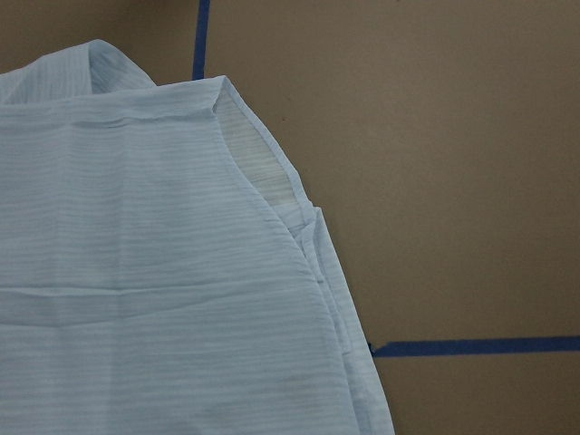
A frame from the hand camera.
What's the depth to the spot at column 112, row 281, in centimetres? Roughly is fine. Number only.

29

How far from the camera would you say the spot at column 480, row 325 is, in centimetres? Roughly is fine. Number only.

29

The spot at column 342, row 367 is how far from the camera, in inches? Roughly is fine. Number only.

11

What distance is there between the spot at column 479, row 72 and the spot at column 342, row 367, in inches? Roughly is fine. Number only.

11

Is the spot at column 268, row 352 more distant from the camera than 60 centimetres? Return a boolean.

false

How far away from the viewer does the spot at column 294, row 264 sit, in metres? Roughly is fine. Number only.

0.30

